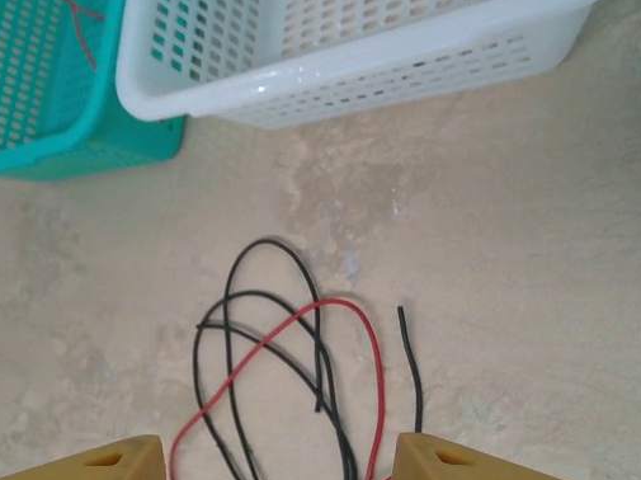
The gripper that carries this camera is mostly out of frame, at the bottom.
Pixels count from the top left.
(1) My fingers vs the white basket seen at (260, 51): how far apart, left to right?
Solution: Left 16 millimeters
(2) remaining gripper advance to the white basket?
1: 329 millimeters
2: 688 millimeters
3: 157 millimeters
Solution: 1
